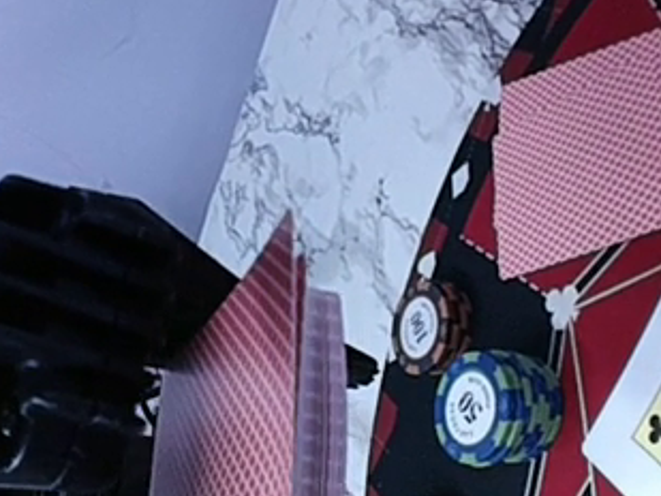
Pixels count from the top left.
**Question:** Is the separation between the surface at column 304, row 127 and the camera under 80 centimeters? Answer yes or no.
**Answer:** yes

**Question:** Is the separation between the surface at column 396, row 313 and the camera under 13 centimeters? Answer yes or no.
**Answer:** no

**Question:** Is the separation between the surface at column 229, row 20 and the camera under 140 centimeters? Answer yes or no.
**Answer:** yes

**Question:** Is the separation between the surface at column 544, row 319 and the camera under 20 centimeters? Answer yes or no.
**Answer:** no

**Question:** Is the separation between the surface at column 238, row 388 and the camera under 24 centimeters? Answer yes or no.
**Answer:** yes

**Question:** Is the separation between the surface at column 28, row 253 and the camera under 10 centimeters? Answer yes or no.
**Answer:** yes

